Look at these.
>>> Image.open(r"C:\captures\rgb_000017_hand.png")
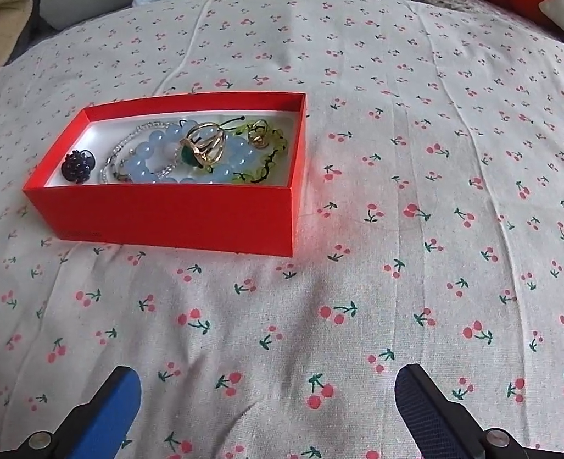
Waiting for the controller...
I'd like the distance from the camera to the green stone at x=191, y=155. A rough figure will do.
approximately 19 cm

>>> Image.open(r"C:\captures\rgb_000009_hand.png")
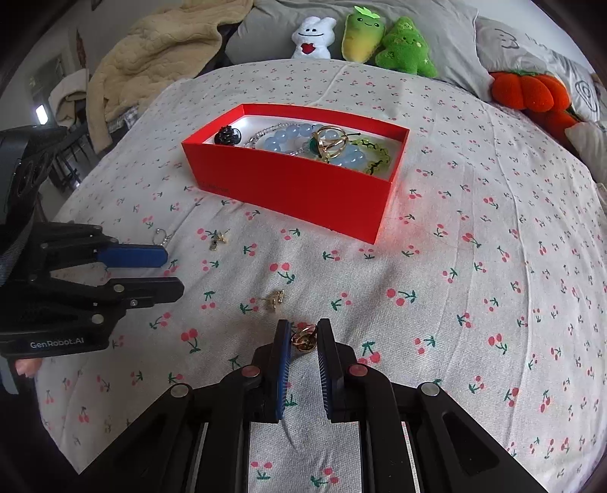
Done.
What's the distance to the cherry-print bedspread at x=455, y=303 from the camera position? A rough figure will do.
approximately 13 cm

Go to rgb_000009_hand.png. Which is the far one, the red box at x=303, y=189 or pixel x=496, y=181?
pixel x=496, y=181

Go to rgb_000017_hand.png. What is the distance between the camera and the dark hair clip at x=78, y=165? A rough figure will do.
approximately 19 cm

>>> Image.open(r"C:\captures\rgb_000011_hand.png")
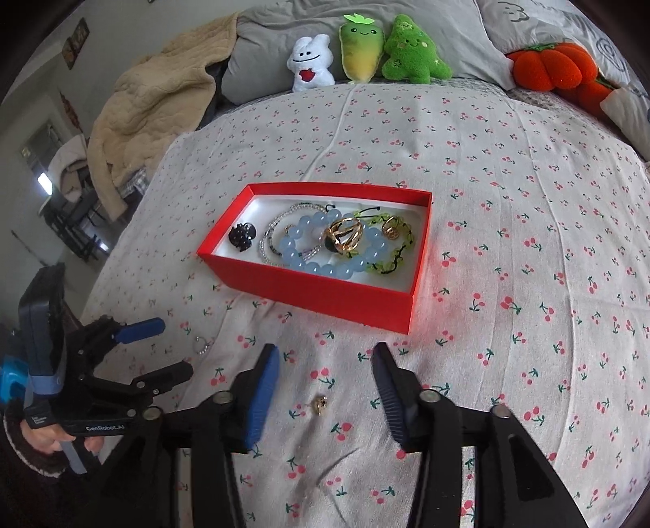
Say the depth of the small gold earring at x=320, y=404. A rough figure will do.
approximately 16 cm

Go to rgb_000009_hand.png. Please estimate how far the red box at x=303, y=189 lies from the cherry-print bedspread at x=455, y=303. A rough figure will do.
approximately 13 cm

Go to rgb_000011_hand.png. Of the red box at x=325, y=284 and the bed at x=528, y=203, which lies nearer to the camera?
the red box

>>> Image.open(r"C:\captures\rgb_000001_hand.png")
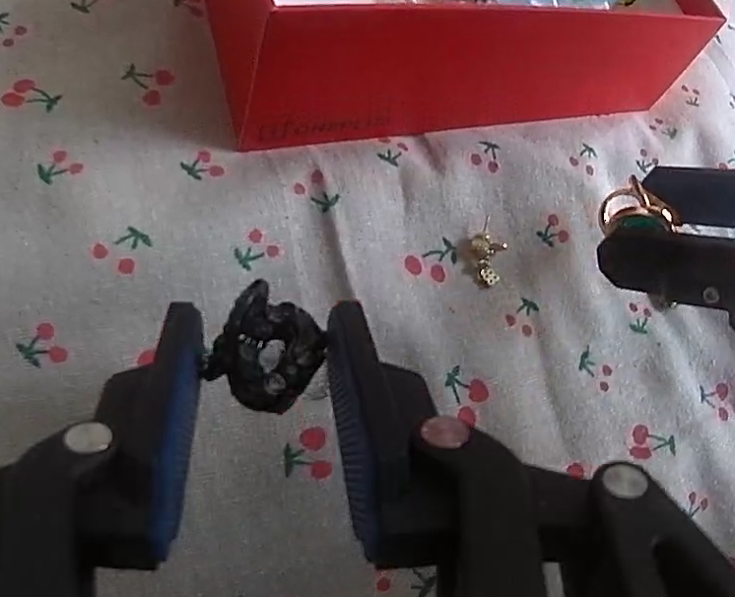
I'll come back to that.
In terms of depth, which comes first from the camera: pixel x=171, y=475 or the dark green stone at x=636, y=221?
pixel x=171, y=475

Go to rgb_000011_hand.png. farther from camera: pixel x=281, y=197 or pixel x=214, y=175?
pixel x=214, y=175

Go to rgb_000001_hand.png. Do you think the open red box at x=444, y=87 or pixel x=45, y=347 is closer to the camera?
pixel x=45, y=347

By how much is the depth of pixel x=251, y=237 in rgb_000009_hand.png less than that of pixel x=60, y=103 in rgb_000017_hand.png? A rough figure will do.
17 cm

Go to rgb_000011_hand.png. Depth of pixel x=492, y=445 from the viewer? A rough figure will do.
approximately 5 cm

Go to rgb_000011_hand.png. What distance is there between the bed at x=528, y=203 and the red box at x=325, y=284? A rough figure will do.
approximately 24 cm

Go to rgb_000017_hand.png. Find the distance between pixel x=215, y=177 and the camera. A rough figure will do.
approximately 19 cm

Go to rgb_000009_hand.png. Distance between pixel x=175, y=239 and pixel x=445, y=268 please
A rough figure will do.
approximately 21 cm

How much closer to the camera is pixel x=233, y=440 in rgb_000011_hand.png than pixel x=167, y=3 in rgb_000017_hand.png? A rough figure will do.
37 cm

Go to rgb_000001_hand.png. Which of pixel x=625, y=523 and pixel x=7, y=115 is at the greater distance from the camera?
pixel x=7, y=115

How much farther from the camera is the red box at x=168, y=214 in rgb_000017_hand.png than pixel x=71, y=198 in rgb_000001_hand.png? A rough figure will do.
4 cm

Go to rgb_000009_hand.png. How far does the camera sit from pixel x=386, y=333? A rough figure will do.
approximately 13 cm

